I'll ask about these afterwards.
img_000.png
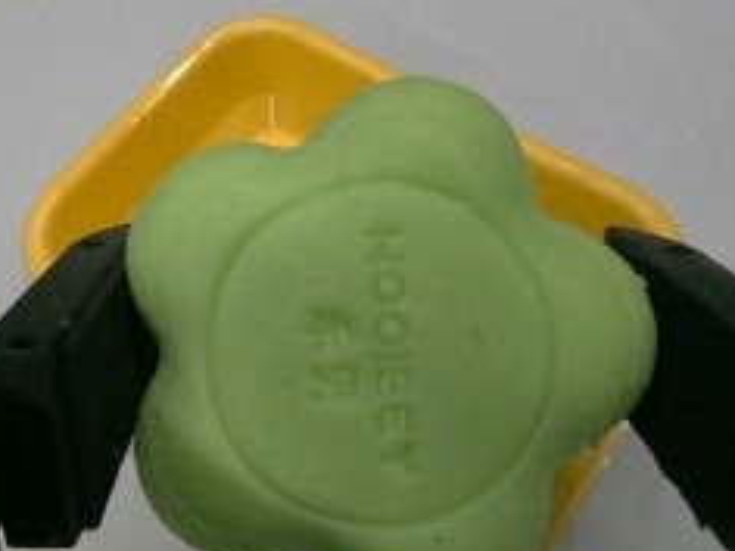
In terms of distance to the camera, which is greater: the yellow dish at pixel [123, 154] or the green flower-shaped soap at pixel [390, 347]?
The yellow dish.

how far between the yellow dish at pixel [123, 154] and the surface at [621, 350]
~0.128 m.

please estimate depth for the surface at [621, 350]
~0.076 m.

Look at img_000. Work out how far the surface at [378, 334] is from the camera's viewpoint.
~0.068 m.

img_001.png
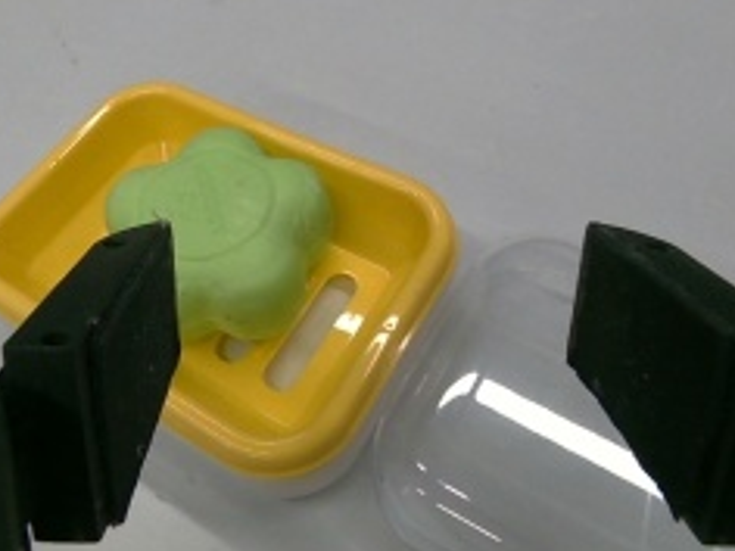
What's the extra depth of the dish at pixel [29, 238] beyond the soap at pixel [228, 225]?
~0.028 m.

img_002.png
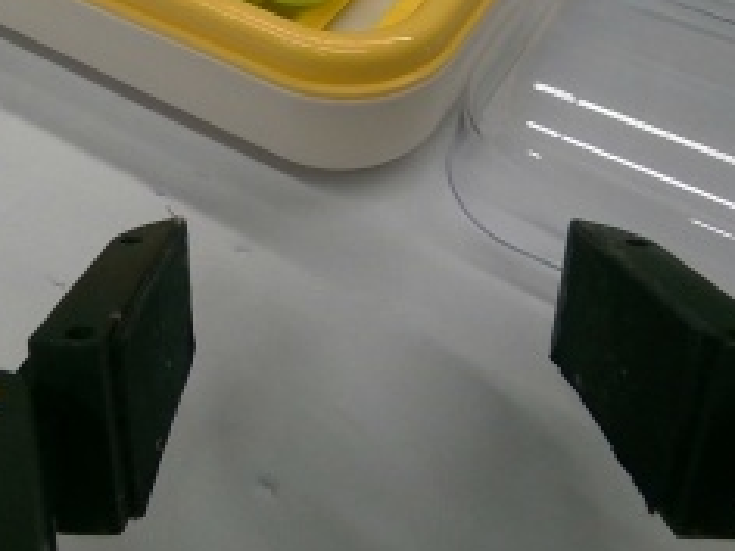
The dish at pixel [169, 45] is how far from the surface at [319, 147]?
~0.034 m.

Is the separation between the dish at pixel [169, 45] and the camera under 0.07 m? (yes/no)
No.

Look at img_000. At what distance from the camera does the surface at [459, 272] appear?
~0.068 m.

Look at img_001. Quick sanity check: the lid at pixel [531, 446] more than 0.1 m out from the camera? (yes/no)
Yes.

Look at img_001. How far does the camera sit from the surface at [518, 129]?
~0.253 m.

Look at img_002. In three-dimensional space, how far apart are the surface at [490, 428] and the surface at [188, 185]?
~0.076 m.

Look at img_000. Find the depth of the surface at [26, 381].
~0.064 m.

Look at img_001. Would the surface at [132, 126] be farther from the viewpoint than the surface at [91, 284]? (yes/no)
Yes.

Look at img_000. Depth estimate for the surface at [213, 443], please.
~0.069 m.

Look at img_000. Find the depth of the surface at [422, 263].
~0.067 m.

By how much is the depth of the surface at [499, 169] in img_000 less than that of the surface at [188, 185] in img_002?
0.067 m.

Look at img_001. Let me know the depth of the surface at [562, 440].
~0.191 m.

